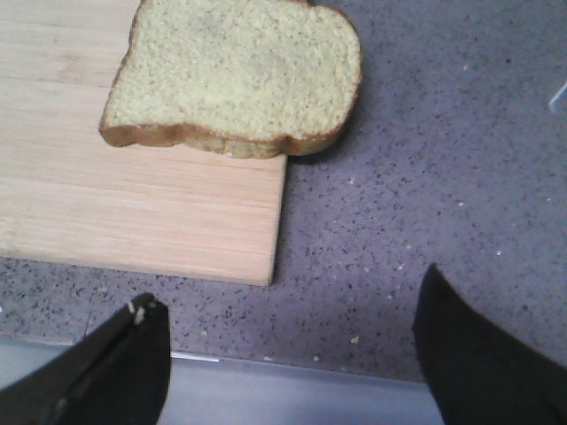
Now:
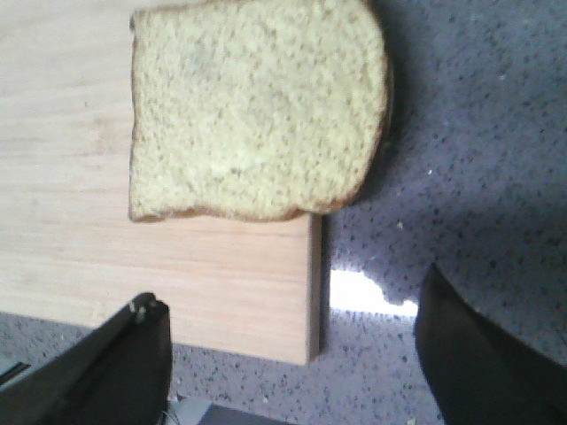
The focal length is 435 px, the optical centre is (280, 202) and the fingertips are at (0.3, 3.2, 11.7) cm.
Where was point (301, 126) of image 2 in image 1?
[295, 81]
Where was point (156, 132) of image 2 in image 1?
[150, 63]
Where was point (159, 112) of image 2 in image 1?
[157, 50]
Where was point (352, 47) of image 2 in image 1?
[337, 42]
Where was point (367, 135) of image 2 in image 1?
[346, 96]
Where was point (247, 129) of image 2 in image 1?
[247, 75]
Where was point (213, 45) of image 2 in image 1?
[222, 17]
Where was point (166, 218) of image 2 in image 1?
[140, 135]
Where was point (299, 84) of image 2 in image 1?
[295, 54]
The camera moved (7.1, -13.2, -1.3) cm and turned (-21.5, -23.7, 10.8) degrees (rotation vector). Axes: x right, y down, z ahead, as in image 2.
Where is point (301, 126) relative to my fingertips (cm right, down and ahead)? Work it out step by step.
In image 1: (295, 81)
Lens distortion: small
With the camera's turn undone = (295, 81) rotated by (21.5, 23.7, -10.8) degrees = (464, -177)
Parallax in y = -177 - 126 = -303 px
Pixels from centre = -177 - 202 = -379 px
Depth = (focal length * move down - pixels from centre * move ahead) / parallax = (435 * (-13.2) - (-379) * (-1.3)) / (-303) = (-5742 - 492.7) / (-303) = -6234.7 / (-303) = 20.6 cm
Right of the camera = (x - centre x) * depth / focal length = (301 - 280) * 20.6 / 435 = 1.0 cm
Down from the camera = (y - centre y) * depth / focal length = (126 - 202) * 20.6 / 435 = -3.6 cm
Offset = (right, down, depth) - fingertips = (1.0, -3.6, 20.6) - (0.3, 3.2, 11.7) = (0.7, -6.8, 8.9) cm
Would the fingertips close on that exact spot? no
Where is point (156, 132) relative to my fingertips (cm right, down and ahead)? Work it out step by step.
In image 1: (150, 63)
Lens distortion: small
With the camera's turn undone = (150, 63) rotated by (21.5, 23.7, -10.8) degrees = (283, -123)
Parallax in y = -123 - 132 = -255 px
Pixels from centre = -123 - 202 = -325 px
Depth = (focal length * move down - pixels from centre * move ahead) / parallax = (435 * (-13.2) - (-325) * (-1.3)) / (-255) = (-5742 - 422.5) / (-255) = -6164.5 / (-255) = 24.2 cm
Right of the camera = (x - centre x) * depth / focal length = (156 - 280) * 24.2 / 435 = -6.9 cm
Down from the camera = (y - centre y) * depth / focal length = (132 - 202) * 24.2 / 435 = -3.9 cm
Offset = (right, down, depth) - fingertips = (-6.9, -3.9, 24.2) - (0.3, 3.2, 11.7) = (-7.2, -7.1, 12.5) cm
Would the fingertips close on that exact spot? no
